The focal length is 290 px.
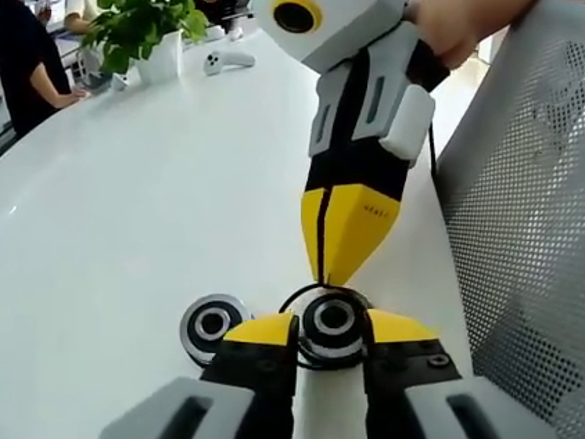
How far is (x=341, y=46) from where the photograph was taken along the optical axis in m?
0.141

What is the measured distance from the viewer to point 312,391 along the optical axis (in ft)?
0.421

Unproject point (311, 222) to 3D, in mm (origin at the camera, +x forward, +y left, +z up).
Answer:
(148, -9, -1)

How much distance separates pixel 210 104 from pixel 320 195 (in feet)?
1.281

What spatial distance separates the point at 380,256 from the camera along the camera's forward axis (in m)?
0.183

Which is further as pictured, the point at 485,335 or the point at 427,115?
the point at 485,335

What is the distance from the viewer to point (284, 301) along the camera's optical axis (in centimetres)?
17.1

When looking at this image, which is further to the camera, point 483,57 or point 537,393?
point 483,57

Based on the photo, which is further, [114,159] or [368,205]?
[114,159]

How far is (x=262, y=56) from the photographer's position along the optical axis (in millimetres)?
731

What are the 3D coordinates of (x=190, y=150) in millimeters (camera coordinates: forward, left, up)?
(336, 126, 80)

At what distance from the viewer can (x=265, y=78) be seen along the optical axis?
1.745 feet

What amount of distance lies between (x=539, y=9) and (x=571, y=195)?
0.146 m

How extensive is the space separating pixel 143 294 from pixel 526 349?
24.3 cm

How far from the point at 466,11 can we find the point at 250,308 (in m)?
0.243

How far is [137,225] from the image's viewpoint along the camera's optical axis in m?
0.244

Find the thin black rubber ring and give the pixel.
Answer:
(311,288)

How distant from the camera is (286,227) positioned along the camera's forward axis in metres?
0.217
